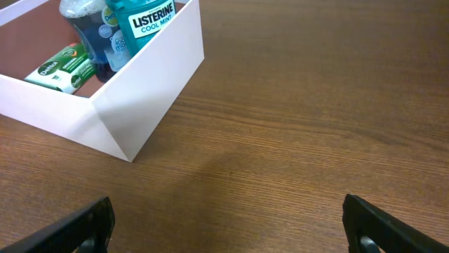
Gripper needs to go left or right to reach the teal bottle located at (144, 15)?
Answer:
Left
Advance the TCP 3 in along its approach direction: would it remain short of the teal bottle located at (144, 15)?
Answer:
Yes
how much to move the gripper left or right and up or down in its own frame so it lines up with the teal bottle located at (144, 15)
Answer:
3.2 in to the left / 3.1 in up
